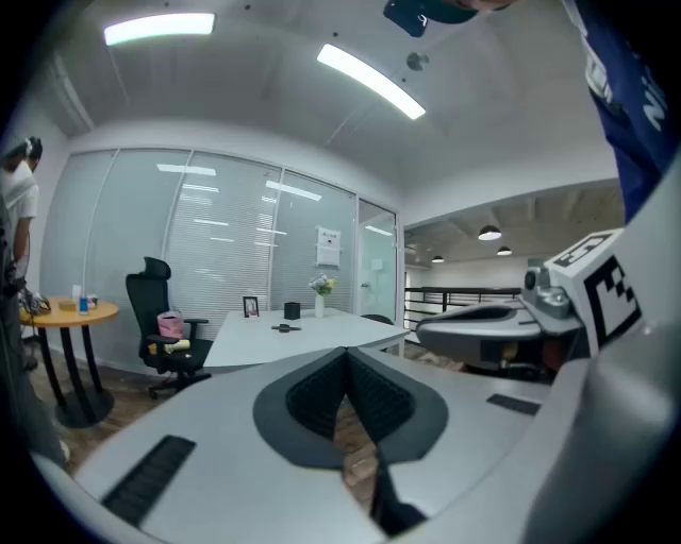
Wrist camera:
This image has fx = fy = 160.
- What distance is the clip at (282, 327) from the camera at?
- About 0.82 m.
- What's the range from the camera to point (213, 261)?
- About 1.30 m.
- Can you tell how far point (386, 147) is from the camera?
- About 2.41 m.
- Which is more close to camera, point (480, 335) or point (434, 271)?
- Point (480, 335).
